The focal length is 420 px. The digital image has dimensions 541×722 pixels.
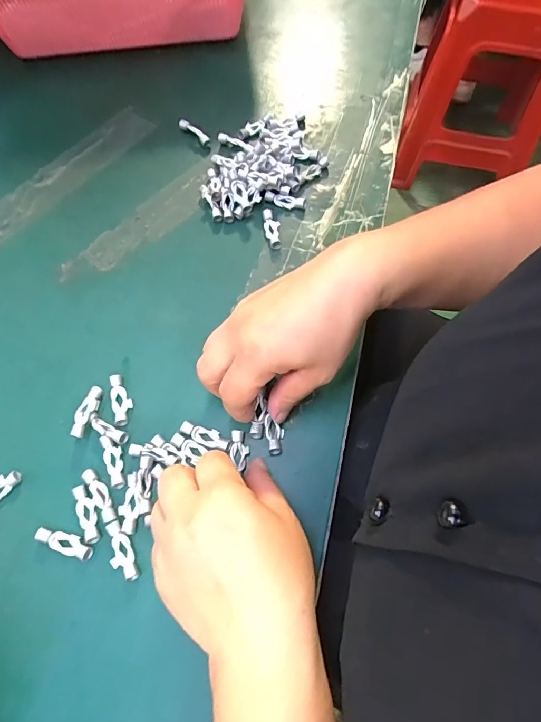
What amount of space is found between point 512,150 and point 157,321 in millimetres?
1243

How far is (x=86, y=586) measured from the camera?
263 mm

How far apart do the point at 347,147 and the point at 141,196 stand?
0.651ft

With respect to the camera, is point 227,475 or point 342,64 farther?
point 342,64

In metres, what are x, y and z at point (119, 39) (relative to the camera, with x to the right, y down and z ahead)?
(-0.156, -0.332, 0.434)

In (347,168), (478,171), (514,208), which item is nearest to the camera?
(514,208)

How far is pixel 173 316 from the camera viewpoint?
339mm

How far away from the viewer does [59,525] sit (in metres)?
0.277

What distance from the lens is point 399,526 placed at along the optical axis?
0.176 metres

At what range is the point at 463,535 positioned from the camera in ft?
0.485

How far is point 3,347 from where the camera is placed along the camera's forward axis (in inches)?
13.01

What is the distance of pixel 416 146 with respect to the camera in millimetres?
1199

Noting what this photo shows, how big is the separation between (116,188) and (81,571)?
0.316 metres

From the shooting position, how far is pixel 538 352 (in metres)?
0.167

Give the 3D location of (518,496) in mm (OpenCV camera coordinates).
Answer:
(84, 46, 142)

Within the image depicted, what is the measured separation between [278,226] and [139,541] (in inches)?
10.48

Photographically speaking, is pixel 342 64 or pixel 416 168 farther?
pixel 416 168

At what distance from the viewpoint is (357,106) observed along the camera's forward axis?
0.419m

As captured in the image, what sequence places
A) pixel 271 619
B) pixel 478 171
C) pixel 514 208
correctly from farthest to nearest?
pixel 478 171 > pixel 514 208 > pixel 271 619

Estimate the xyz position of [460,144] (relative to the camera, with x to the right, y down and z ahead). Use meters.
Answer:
(0.527, -0.600, 1.167)

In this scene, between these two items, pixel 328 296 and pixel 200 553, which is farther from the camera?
pixel 328 296

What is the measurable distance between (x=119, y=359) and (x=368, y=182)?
268 mm

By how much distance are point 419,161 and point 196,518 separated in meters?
1.304
